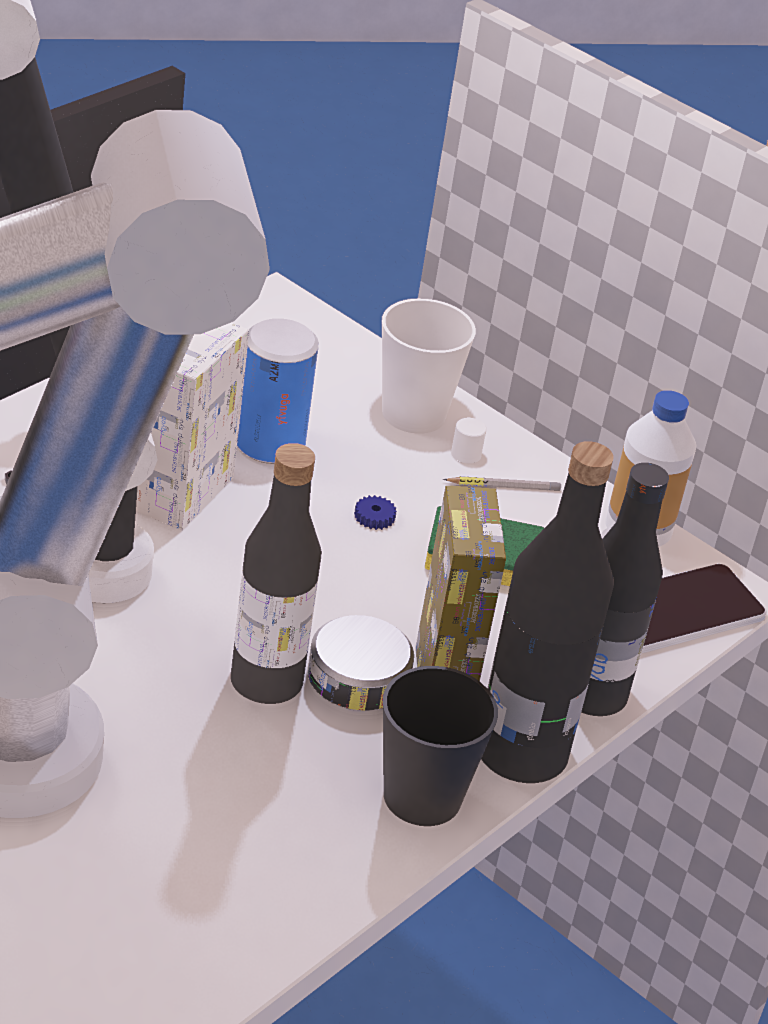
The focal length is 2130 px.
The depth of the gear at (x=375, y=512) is 1.91 m.
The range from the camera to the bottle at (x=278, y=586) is 1.64 m.
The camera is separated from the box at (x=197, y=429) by 1.81 m.
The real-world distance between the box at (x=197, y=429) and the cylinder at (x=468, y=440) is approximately 0.29 m.
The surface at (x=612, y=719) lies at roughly 1.75 m from the camera.
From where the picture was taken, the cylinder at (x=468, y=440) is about 1.98 m away.
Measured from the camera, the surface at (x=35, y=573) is 1.47 m away.
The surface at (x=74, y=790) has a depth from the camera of 1.60 m.
